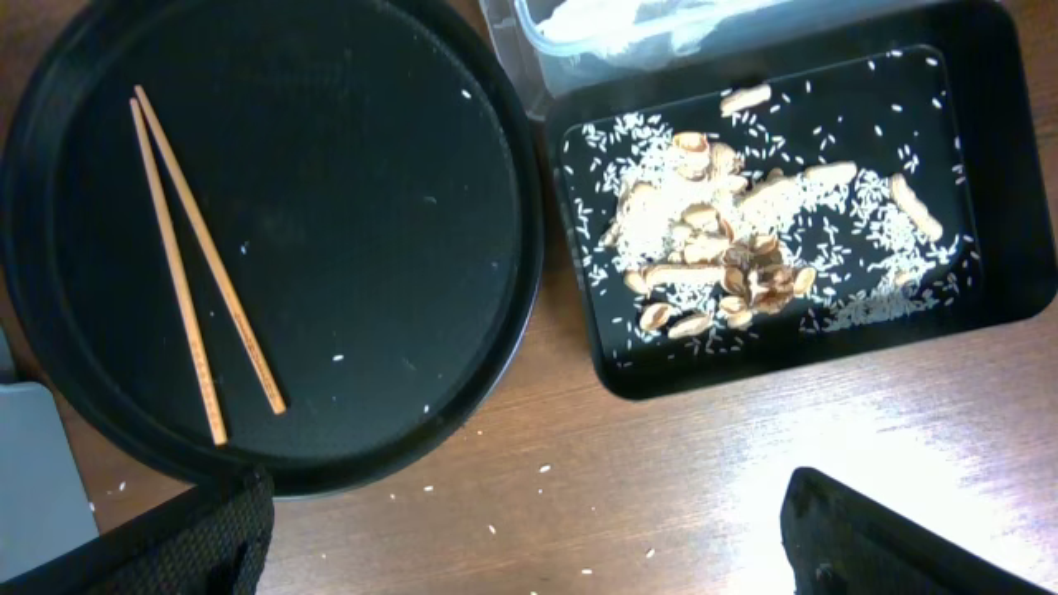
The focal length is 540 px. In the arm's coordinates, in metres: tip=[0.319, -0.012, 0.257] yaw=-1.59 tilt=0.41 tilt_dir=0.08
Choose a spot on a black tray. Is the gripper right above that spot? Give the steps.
Black tray: pixel (862, 63)
Where the gripper would land: (544, 341)
Error right in the image ≈ 0.203 m
Error up in the image ≈ 0.182 m
Image right, in the arm's axes = (cos(yaw), sin(yaw)) = (cos(-1.59), sin(-1.59)) = (-0.019, -1.000)
Image up, in the arm's axes = (-sin(yaw), cos(yaw)) = (1.000, -0.019)
Move = error right × image right + error up × image up = 0.203 × (-0.019, -1.000) + 0.182 × (1.000, -0.019) = (0.178, -0.206) m
Target = tip + move = (0.319, -0.012) + (0.178, -0.206) = (0.497, -0.218) m
Length of the move = √(0.178² + (-0.206)²) = 0.272 m
Lined up (within 0.02 m)? 0.272 ≥ 0.02, so no
